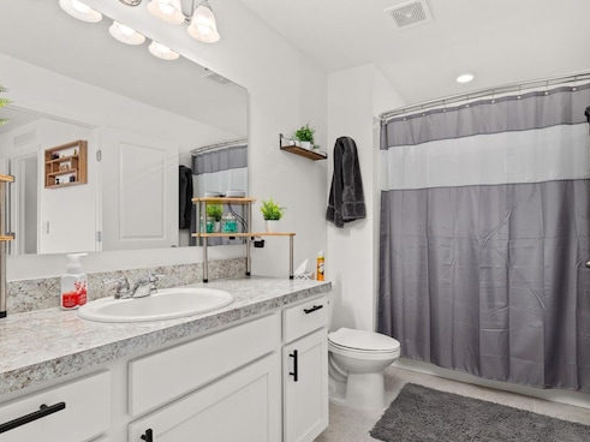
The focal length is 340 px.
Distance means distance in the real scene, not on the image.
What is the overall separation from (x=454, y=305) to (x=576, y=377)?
2.50 ft

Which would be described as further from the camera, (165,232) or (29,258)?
(165,232)

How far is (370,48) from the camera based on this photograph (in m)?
2.40

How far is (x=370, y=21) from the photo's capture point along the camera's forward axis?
2.10 metres

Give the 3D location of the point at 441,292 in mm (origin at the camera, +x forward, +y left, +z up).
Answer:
(2301, -1040, -506)

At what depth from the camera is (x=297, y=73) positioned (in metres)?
2.45

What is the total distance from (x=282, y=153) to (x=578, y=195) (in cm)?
180

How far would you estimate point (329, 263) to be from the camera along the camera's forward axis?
271cm

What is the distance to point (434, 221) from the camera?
234 centimetres

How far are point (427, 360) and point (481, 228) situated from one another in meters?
1.02

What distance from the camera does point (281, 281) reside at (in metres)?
1.71

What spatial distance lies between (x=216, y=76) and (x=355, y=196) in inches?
47.8

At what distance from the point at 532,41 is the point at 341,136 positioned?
1458 mm

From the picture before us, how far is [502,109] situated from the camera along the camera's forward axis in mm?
2103

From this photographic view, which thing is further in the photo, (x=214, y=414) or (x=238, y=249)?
(x=238, y=249)

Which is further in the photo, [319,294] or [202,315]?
[319,294]

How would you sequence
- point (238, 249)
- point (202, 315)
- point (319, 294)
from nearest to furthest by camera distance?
1. point (202, 315)
2. point (319, 294)
3. point (238, 249)

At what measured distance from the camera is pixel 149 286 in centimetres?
137

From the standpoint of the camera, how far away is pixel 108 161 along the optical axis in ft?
4.68

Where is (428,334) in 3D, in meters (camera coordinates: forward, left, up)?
(2.35, -0.97, -0.82)

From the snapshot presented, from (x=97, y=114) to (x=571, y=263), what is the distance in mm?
2531

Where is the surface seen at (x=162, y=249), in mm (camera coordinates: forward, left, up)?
(1601, 592, -130)

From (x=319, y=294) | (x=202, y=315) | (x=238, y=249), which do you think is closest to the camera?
(x=202, y=315)
